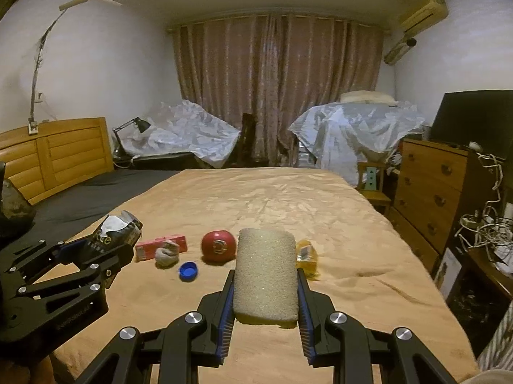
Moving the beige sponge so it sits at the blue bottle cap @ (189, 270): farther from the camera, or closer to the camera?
farther

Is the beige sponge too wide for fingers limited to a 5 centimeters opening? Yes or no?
no

